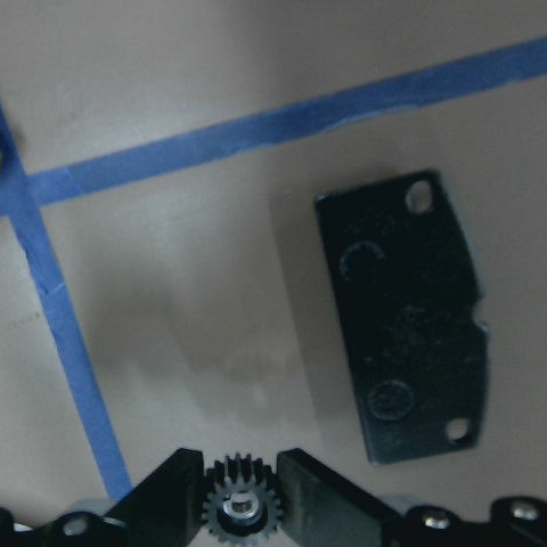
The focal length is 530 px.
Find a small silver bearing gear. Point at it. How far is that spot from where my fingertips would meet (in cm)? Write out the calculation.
Where the fingertips would meet: at (236, 464), depth ≈ 16.0 cm
Small silver bearing gear: at (242, 507), depth ≈ 14.1 cm
Ahead = object depth − fingertip depth = 14.1 − 16.0 = -1.9 cm
Right of the fingertips ≈ 0.0 cm
Down from the fingertips ≈ 0.5 cm
Straight-line distance = √(ahead² + right² + down²) = √((-1.9)² + 0.0² + 0.5²) = 2.0 cm
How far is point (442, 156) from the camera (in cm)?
14.9
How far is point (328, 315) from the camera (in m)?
0.164
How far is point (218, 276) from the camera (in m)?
0.163
